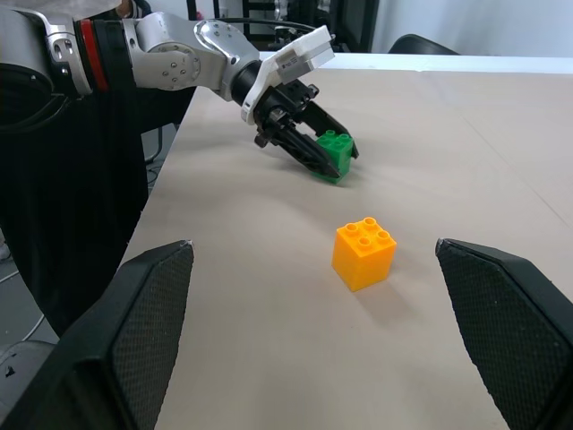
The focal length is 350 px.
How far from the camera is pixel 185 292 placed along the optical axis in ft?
0.302

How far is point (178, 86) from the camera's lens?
341mm

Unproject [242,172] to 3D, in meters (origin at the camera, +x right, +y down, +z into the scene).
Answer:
(-0.040, -0.043, 0.363)

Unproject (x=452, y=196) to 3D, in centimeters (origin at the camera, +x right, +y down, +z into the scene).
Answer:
(16.4, -1.7, 33.6)

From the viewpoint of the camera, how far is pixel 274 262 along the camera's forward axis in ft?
0.874

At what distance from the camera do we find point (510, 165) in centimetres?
38.7

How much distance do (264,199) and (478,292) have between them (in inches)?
10.14

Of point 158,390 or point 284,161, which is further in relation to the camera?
point 284,161

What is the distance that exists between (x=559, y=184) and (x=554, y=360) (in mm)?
386

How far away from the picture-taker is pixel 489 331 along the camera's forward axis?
78 mm

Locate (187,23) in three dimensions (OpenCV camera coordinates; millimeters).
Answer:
(-89, -180, 330)

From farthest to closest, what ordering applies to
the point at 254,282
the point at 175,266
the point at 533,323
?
the point at 254,282 > the point at 175,266 > the point at 533,323

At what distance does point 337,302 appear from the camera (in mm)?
239

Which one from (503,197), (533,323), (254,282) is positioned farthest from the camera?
(503,197)

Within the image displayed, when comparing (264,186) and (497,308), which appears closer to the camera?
(497,308)

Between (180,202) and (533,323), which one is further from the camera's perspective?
(180,202)

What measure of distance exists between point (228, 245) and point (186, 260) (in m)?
0.186

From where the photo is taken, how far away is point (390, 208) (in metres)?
0.321

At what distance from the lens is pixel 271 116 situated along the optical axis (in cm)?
32.1

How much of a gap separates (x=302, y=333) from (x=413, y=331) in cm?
7.0

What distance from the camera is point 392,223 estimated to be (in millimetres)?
304

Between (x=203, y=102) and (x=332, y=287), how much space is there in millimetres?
369

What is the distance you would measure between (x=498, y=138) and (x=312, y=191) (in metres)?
0.273
